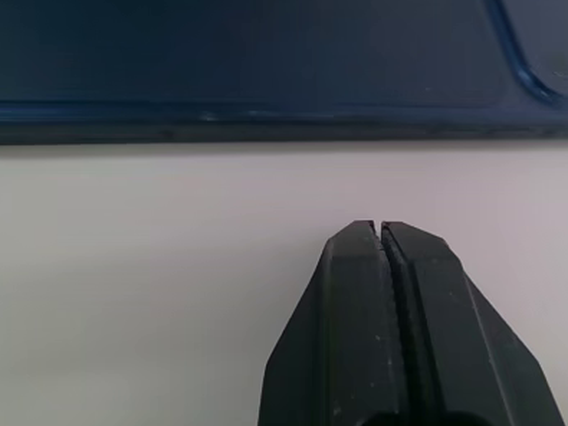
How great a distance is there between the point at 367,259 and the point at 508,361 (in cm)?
2.2

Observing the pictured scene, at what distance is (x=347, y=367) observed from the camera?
6.0cm

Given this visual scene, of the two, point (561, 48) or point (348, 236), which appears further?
point (561, 48)

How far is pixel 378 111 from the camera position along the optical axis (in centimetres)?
11.5

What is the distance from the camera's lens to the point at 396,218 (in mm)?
107

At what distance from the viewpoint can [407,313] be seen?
6.7 centimetres

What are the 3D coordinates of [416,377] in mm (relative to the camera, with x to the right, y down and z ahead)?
(14, 18, 60)

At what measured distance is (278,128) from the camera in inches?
4.30

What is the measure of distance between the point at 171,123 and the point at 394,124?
0.045 metres

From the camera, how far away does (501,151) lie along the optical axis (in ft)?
0.429

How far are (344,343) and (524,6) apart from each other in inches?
4.58

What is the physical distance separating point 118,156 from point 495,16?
9.7cm

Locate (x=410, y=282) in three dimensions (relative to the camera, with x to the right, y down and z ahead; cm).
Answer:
(1.6, 0.9, 7.0)

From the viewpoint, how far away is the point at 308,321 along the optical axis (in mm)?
68

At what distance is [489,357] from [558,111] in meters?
0.090

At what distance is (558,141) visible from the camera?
0.137 meters

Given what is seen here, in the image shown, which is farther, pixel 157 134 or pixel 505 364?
pixel 157 134

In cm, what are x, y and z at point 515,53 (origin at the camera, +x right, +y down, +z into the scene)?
(5.6, -3.9, 13.3)

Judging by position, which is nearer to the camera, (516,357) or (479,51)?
(516,357)

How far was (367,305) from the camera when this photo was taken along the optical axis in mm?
67

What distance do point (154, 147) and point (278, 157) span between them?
2.3 cm
